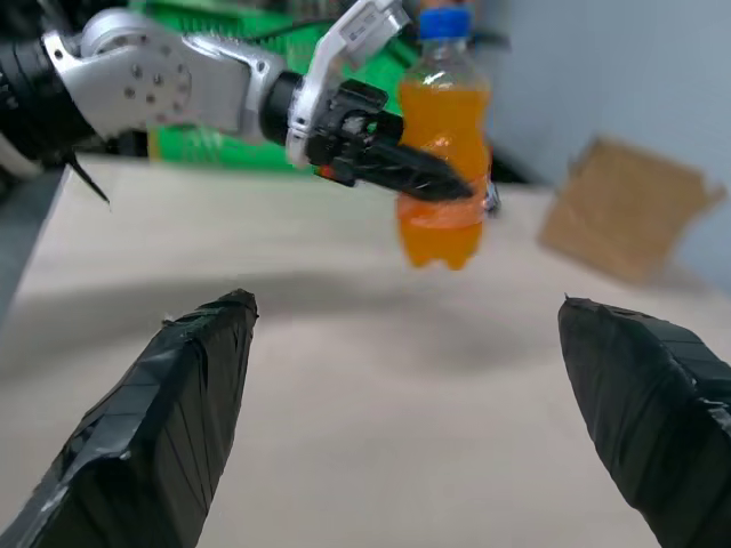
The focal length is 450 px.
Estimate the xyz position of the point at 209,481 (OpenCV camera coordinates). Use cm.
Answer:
(-2.6, 3.5, 7.5)

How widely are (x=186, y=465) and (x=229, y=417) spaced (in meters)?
0.020

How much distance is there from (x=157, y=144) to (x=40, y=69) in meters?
0.324

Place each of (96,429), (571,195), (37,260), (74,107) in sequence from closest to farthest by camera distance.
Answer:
(96,429), (74,107), (37,260), (571,195)

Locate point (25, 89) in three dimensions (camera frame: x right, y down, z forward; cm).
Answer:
(-18.1, -10.0, 23.8)

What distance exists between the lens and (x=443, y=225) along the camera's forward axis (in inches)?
11.60

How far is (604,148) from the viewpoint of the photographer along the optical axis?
1.774 ft

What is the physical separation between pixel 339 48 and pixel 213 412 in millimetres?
257

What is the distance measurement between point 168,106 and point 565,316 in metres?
0.269

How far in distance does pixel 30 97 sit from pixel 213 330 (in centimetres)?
24.9

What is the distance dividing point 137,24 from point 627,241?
504 millimetres

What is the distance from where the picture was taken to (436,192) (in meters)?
0.280

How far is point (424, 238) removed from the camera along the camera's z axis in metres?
0.303

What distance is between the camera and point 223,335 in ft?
0.264

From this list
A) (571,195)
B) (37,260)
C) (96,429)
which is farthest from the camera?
(571,195)

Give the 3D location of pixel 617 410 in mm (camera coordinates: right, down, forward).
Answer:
(44, 23, 77)

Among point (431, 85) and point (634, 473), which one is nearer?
point (634, 473)

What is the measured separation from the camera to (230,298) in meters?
0.096

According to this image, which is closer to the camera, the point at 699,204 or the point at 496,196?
the point at 699,204

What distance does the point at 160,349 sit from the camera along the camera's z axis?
0.070 metres

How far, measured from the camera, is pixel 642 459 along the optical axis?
0.070 meters

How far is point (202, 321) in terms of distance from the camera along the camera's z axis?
0.079 meters

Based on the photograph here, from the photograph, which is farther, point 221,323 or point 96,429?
point 221,323
